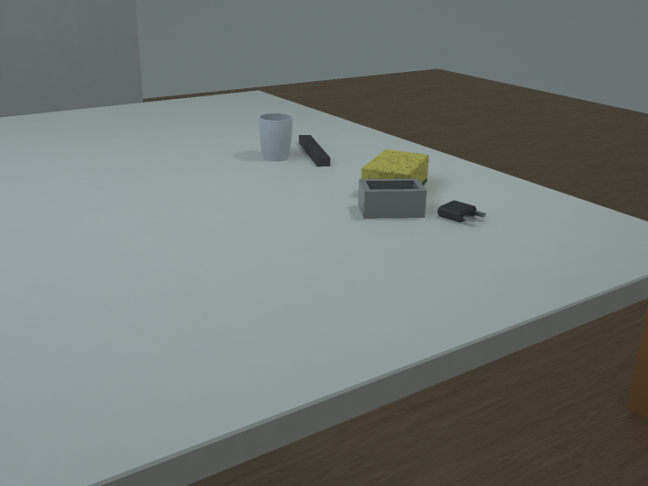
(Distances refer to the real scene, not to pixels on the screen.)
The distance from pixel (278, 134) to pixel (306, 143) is 0.081 m.
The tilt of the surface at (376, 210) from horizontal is 90°.
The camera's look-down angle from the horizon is 22°.
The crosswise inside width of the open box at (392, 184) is 0.034 m.
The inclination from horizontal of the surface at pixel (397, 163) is 0°.
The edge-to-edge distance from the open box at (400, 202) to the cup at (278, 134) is 0.216 m.
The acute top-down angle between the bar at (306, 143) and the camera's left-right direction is 77°.
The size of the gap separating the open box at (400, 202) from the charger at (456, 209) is 0.016 m.
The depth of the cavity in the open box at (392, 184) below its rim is 0.027 m.
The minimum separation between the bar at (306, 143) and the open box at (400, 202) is 0.174 m.
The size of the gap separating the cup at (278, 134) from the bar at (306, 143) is 0.030 m.
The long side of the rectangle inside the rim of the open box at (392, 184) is 0.061 m.
